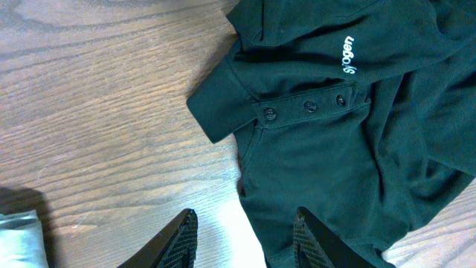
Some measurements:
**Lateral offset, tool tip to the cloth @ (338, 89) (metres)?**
Roughly 0.103 m to the right for the cloth @ (338, 89).

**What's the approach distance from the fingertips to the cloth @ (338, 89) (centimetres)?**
The cloth @ (338, 89): 17.7 cm.

